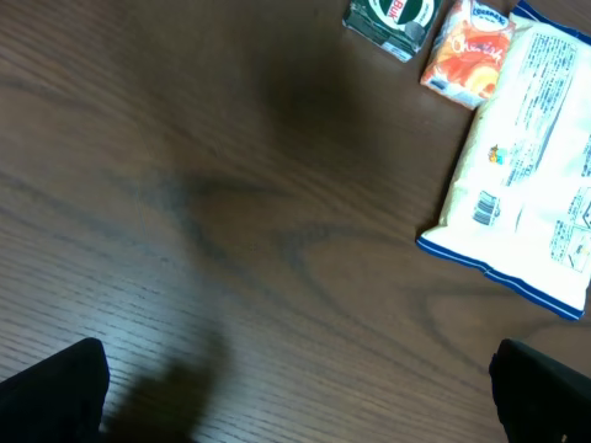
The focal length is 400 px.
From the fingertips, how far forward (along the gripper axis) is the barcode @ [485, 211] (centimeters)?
About 19.8 cm.
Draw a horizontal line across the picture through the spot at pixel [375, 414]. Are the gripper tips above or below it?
Above.
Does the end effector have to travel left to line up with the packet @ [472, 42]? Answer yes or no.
No.
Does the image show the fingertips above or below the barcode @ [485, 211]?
Below.
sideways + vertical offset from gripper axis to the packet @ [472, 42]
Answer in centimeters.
Right by 13.4 cm, up by 6.3 cm.
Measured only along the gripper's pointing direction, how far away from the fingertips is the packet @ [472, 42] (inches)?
About 10.2 in.
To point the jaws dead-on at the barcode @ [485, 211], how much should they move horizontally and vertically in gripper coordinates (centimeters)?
Right by 14.1 cm, down by 5.0 cm.
